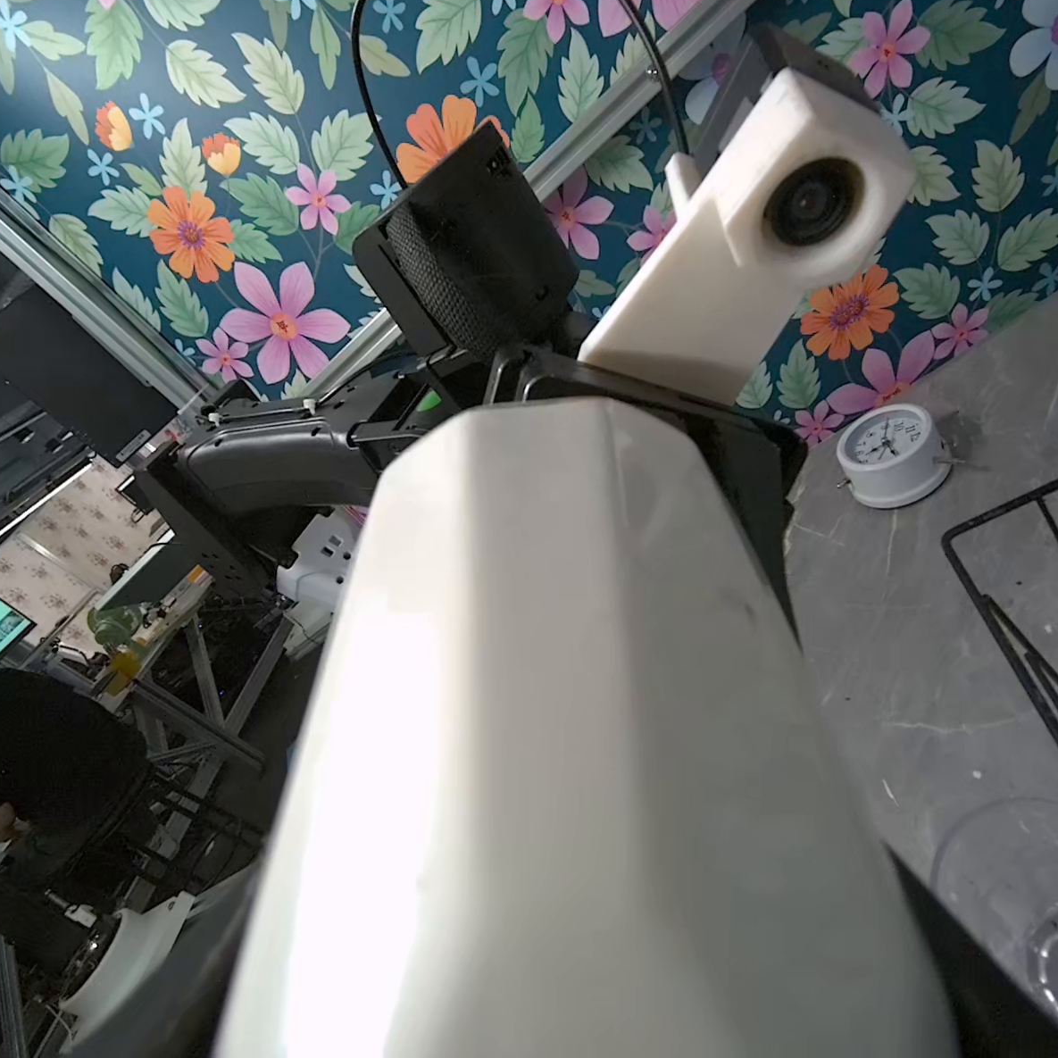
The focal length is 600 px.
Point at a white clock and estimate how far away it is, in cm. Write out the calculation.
Location: (896, 464)
Edge pixels: (872, 410), (912, 502)
Size in pixels = sqrt((912 - 872)^2 + (502 - 410)^2) = 100 px
Real size ≈ 9.1 cm
Depth = focal length * real size / size in pixels = 600 * 9.1 / 100 = 54.6 cm
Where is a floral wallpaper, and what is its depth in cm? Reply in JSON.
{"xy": [158, 111], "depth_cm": 58.7}
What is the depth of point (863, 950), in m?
0.06
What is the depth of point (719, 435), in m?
0.16
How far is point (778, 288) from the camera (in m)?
0.15
